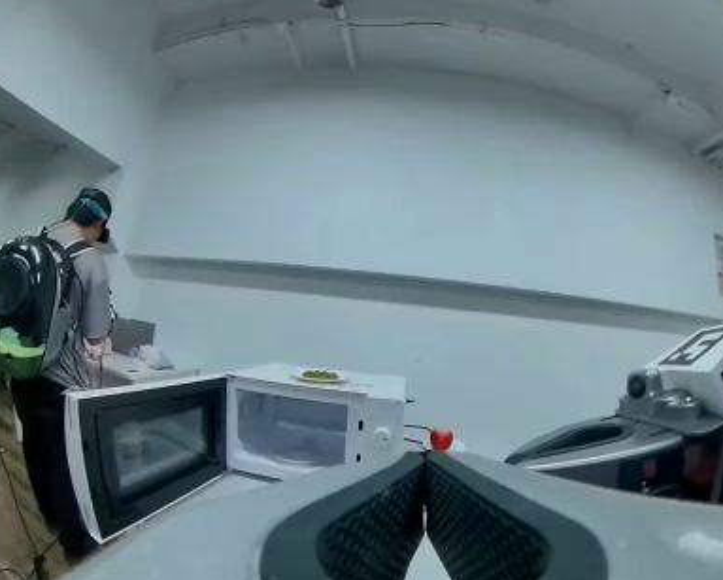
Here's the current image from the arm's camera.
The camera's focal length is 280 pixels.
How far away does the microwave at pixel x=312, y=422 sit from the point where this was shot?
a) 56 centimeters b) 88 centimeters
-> b)
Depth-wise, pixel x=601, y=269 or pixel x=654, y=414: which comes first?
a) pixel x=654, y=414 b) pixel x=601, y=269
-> a)
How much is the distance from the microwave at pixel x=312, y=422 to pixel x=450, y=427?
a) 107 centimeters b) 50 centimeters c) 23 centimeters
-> a)
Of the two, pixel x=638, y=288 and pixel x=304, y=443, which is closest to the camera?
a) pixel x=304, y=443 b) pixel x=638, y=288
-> a)
